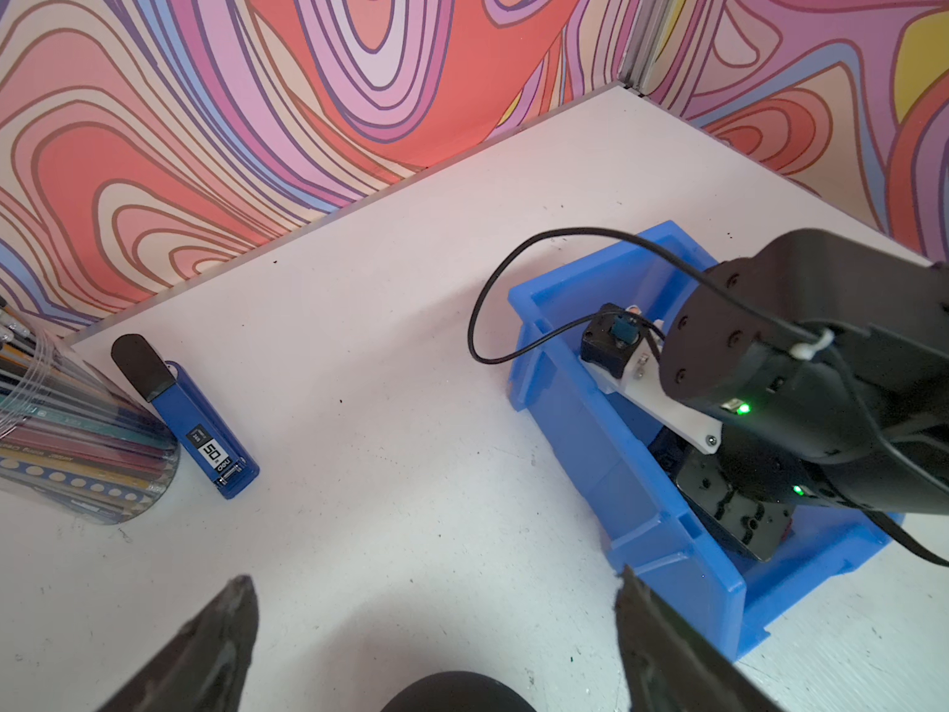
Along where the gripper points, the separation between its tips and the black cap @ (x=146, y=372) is 23.4 cm.
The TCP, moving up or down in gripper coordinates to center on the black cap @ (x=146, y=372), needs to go 6.9 cm down.
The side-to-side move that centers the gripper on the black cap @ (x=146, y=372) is 23.0 cm left.
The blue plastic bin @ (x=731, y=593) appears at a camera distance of 20.1 cm.
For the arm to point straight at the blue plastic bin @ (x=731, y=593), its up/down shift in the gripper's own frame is 9.6 cm down.
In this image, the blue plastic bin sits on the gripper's right.
